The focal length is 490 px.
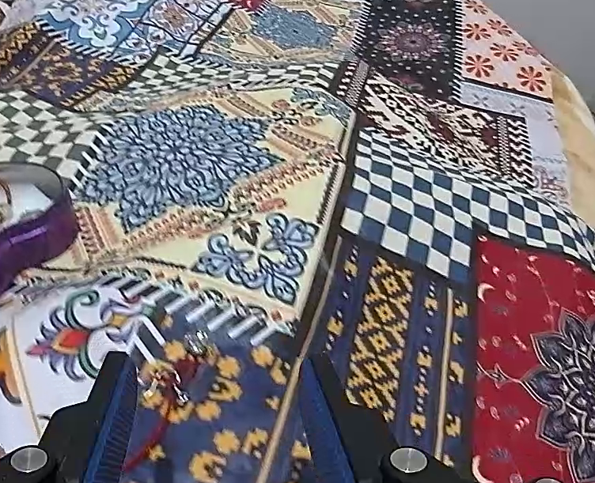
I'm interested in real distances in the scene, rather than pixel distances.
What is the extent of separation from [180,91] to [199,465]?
0.36 metres

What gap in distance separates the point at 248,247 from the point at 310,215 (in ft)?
0.13

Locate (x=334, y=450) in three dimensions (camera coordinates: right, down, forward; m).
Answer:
(0.008, 0.039, 0.086)

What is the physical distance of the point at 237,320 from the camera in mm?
215

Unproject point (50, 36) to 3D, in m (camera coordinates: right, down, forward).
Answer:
(-0.266, -0.232, 0.459)

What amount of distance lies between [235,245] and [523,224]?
0.20 m

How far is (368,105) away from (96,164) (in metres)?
0.24

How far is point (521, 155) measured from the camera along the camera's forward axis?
494 millimetres

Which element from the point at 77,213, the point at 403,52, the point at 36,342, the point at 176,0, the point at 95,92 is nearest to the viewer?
the point at 36,342

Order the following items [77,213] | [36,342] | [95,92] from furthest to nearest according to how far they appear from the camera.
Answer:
[95,92], [77,213], [36,342]

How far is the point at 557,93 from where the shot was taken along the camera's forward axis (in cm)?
56.4

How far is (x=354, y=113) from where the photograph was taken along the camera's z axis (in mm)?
386

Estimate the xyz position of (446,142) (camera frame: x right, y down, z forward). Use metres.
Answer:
(0.139, -0.090, 0.432)

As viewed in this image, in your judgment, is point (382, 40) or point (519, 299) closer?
point (519, 299)

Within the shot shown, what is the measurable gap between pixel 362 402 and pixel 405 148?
232mm

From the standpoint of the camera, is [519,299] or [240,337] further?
[519,299]

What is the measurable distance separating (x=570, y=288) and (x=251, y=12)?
1.746 ft

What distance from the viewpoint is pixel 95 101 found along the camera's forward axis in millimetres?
406

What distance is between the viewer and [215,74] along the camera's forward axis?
0.49 m

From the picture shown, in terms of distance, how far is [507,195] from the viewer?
0.33m

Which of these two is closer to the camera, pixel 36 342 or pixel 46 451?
pixel 46 451

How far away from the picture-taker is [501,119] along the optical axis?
1.772ft

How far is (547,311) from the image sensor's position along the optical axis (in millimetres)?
263
